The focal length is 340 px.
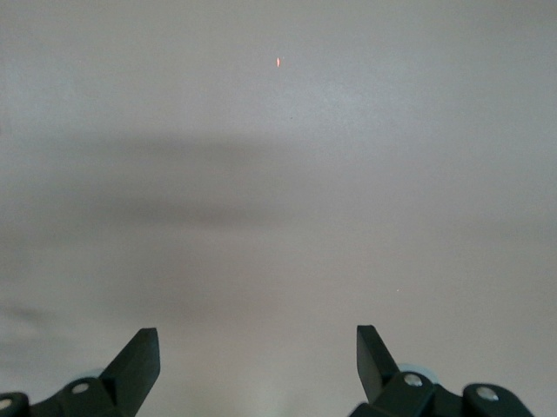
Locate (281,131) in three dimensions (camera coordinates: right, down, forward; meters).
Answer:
(0.001, -0.117, 0.502)

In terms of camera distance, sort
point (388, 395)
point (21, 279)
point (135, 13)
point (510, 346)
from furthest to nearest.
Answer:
point (510, 346) > point (21, 279) > point (135, 13) > point (388, 395)

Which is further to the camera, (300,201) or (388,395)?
(300,201)

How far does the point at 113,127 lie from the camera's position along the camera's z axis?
49.6 cm

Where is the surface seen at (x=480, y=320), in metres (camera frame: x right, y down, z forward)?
(0.350, 0.193, 0.583)

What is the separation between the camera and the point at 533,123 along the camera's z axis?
0.505m

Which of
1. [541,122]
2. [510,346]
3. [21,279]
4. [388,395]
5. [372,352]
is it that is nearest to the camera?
[388,395]

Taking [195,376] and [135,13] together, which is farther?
[195,376]

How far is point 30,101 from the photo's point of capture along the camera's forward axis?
486 millimetres

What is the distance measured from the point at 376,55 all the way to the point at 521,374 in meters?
0.621

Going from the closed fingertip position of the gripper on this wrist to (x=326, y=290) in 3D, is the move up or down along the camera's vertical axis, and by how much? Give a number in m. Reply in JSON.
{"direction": "down", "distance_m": 0.076}

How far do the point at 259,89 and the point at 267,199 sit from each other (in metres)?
0.164

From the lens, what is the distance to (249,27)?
0.467 m

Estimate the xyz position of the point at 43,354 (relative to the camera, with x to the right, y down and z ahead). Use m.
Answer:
(-0.417, 0.254, 0.585)

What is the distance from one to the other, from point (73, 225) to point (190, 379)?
334 mm

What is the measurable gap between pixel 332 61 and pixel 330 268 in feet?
1.044

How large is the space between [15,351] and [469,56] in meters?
0.878

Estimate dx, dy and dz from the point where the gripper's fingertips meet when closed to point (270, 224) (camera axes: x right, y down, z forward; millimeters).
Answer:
(-6, -36, 372)

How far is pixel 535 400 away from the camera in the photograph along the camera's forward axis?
62.5cm

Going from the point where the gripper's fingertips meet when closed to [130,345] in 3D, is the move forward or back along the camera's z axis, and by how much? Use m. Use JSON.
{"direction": "back", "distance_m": 0.033}

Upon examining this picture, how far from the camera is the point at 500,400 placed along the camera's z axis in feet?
0.300

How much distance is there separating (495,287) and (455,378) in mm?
187

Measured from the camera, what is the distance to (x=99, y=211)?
1.727ft

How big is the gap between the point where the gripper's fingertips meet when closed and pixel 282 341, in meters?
0.457

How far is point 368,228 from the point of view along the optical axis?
54.0 centimetres

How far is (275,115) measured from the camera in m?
0.496

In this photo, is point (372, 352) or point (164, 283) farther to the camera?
point (164, 283)
